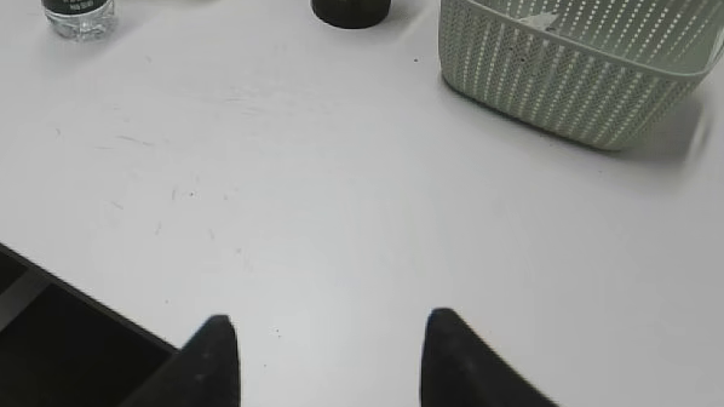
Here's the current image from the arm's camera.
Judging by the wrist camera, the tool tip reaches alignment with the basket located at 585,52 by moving up.
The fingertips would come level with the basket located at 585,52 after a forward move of 12 inches.
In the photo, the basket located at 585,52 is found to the right of the gripper.
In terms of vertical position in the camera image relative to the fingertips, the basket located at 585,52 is further up.
